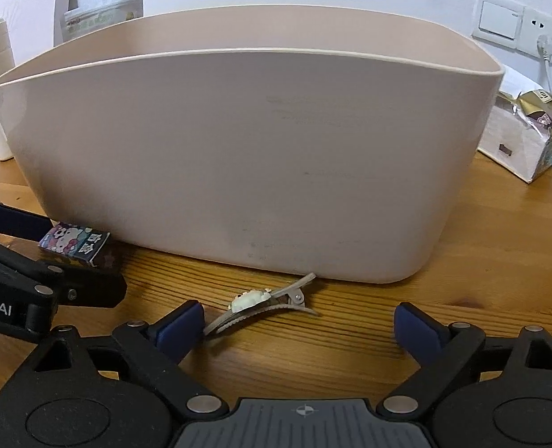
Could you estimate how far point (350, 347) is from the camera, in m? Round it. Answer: About 0.15m
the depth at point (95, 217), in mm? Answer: About 170mm
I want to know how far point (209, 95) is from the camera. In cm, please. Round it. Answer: About 10cm
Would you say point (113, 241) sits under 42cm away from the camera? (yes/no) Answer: Yes
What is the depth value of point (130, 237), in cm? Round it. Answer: About 18cm
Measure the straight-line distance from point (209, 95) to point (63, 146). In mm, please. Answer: About 87mm
